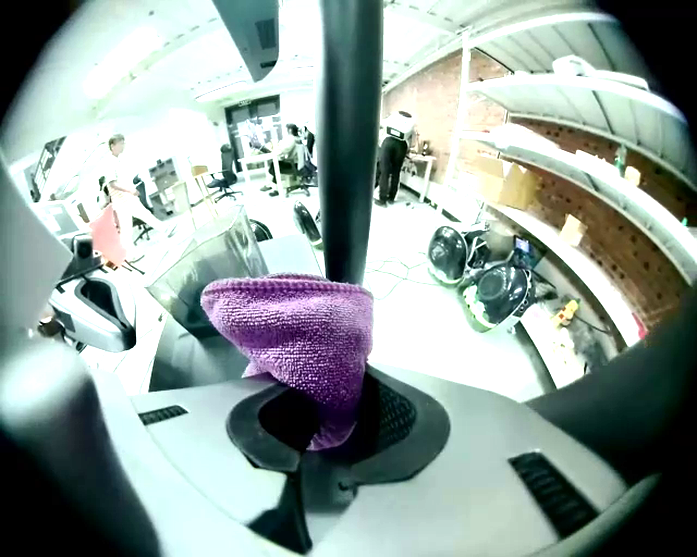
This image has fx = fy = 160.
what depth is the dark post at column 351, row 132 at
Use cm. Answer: Estimated at 9.2 cm.
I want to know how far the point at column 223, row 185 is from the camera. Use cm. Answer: I'd say 255.6 cm.
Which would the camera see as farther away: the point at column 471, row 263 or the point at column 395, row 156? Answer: I'd go with the point at column 395, row 156.
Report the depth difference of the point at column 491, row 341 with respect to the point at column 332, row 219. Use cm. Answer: Around 61.1 cm, I think.
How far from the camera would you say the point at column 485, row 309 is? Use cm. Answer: It's about 72.5 cm away.
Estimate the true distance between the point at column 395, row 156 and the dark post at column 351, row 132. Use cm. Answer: Just about 243.3 cm.
